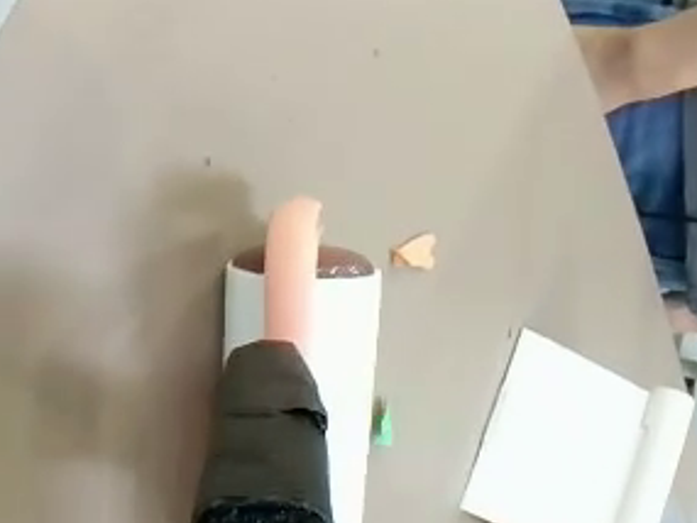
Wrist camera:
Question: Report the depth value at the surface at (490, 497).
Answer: about 44.5 centimetres

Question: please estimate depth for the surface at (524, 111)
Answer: about 44.1 centimetres

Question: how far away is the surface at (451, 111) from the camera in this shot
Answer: about 37.5 centimetres

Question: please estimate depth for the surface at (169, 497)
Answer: about 25.6 centimetres

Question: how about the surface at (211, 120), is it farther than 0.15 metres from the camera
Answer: yep

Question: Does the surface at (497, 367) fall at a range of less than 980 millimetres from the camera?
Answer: yep

